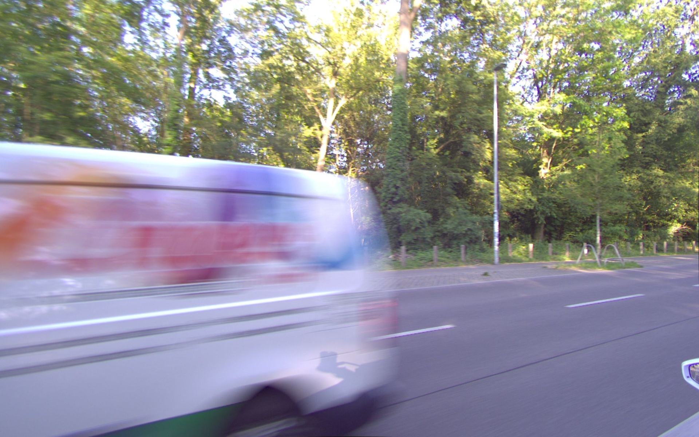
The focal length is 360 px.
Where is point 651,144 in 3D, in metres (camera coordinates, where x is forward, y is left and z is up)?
(27.18, -22.66, 5.61)

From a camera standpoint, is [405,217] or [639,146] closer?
[405,217]

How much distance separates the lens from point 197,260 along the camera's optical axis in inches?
65.9

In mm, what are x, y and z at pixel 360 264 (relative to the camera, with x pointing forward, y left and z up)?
(2115, -48, -247)

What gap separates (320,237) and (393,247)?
501mm

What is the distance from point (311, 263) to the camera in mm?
1950

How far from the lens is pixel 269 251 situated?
6.08 feet

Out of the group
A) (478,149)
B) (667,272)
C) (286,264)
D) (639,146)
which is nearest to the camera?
(286,264)

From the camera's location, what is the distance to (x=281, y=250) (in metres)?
1.88

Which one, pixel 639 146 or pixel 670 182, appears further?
pixel 639 146

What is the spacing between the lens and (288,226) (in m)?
1.95

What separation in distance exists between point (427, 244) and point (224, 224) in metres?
1.32

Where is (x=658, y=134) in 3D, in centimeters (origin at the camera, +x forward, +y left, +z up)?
(2415, -2062, 563)

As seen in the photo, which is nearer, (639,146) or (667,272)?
(667,272)

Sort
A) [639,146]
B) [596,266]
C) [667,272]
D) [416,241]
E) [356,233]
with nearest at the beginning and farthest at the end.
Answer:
[356,233]
[416,241]
[667,272]
[596,266]
[639,146]

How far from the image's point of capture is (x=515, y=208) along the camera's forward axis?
25.8 m

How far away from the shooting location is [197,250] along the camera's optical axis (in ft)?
5.56

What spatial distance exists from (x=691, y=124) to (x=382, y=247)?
33.4 meters

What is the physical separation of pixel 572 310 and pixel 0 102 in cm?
1550

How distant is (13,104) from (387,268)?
13.4 meters

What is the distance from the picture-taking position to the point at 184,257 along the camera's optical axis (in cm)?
165

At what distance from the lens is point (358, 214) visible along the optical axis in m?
2.21

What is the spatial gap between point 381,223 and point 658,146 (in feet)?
107
